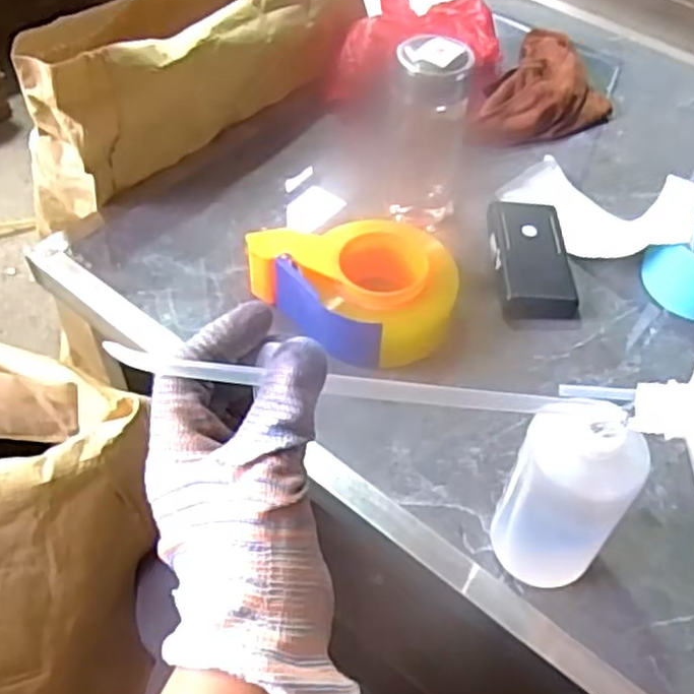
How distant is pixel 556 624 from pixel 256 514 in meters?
0.309

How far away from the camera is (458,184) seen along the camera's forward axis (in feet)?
2.507

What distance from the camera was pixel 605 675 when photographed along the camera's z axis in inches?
18.99

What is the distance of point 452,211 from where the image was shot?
750 millimetres

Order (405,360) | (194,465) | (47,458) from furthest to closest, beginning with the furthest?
1. (405,360)
2. (47,458)
3. (194,465)

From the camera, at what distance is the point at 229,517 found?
279mm

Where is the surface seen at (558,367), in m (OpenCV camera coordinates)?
(0.181, 0.017, 0.635)

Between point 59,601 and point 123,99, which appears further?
point 123,99

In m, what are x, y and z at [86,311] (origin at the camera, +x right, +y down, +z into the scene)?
(-0.228, -0.031, 0.665)

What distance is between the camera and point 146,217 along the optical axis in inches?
29.09

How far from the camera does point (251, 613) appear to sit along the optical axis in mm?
271

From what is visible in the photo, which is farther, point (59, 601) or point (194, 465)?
point (59, 601)

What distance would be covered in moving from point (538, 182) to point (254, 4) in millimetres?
340

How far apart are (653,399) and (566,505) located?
8.1 centimetres

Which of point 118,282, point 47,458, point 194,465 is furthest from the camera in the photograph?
point 118,282

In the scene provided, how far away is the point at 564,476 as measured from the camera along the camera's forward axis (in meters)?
0.423

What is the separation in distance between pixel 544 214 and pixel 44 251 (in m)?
0.471

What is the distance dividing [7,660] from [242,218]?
43.2cm

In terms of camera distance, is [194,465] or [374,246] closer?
[194,465]

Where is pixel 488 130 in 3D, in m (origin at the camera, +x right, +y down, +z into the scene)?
(0.153, -0.234, 0.804)

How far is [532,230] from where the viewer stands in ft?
2.306

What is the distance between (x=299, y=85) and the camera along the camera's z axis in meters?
0.868

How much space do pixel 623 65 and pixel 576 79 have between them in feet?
0.420
